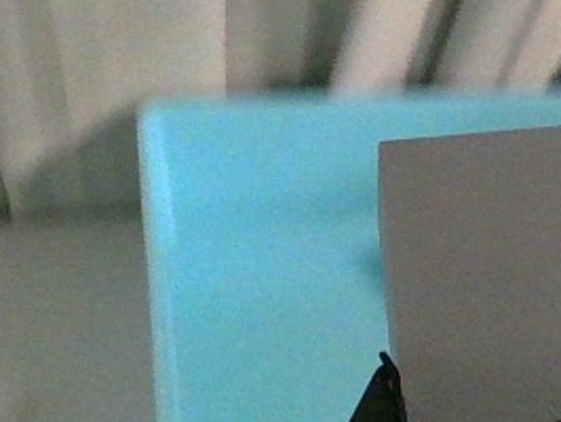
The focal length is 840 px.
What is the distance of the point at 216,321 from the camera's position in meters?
0.462

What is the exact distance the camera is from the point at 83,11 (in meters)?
0.369

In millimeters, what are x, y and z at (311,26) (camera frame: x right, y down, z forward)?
(16, -93, 427)

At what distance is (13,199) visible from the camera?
48.0 cm

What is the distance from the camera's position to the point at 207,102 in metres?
0.427

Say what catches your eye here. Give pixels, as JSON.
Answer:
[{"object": "box", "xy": [266, 317]}]

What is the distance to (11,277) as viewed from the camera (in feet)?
1.560

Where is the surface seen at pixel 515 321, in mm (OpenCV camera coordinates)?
(26, 12, 92)

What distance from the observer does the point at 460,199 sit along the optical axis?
0.320 ft

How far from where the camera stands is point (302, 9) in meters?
0.417

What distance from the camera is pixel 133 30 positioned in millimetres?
385

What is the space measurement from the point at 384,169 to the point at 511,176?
0.050 feet
